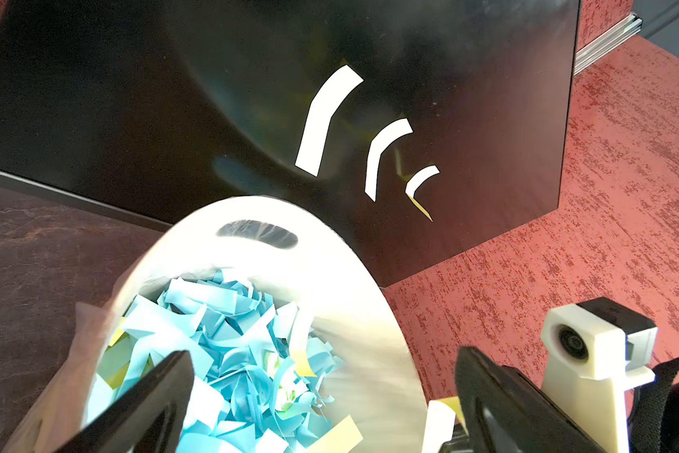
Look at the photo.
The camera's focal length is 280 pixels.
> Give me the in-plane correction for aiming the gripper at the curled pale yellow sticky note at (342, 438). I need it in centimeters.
1.5 right, then 18.2 down
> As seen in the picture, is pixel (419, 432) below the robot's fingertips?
yes
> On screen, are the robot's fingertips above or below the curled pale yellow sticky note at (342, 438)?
above
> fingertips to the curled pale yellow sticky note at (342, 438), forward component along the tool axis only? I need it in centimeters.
6.2
